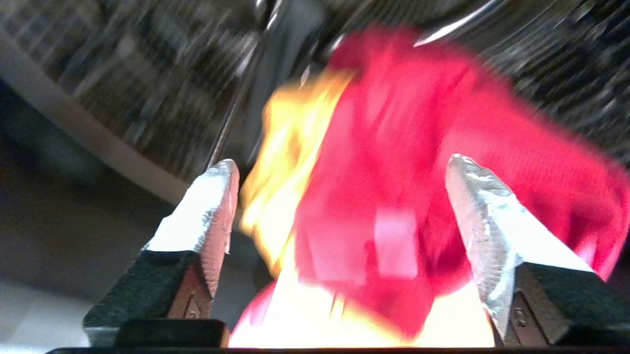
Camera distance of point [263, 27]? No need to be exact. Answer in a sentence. Measured from the camera, point [263, 27] is 49 centimeters away.
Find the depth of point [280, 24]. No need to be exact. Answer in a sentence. Point [280, 24] appears at a camera distance of 51 centimeters.
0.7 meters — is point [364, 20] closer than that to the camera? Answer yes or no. Yes.
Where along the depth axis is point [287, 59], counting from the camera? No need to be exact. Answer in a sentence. In this image, the depth of point [287, 59] is roughly 47 centimeters.
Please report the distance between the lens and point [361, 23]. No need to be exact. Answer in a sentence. Relative to the camera, point [361, 23] sits at a depth of 52 centimeters.
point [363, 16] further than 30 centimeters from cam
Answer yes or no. Yes.
